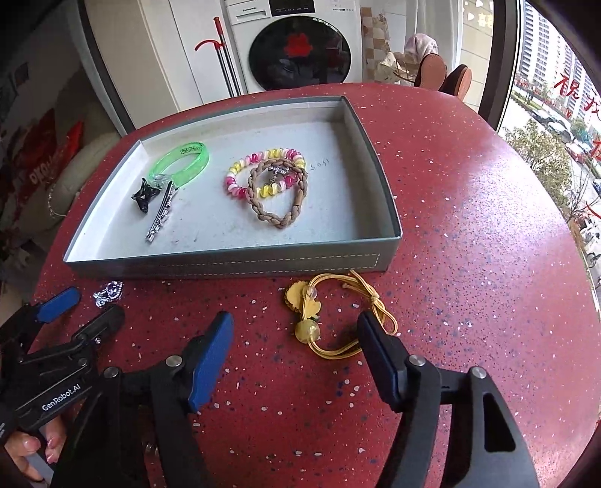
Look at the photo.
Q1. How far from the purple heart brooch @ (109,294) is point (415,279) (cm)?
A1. Just about 24.2 centimeters.

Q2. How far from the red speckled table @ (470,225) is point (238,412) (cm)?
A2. Just about 21.6 centimeters.

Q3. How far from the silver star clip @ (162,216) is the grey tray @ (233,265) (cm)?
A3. Just about 10.7 centimeters.

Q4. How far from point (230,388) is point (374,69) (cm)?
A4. Just about 139.2 centimeters.

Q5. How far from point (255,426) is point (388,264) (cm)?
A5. Just about 12.3 centimeters.

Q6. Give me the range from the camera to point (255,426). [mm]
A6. Close to 102 millimeters.

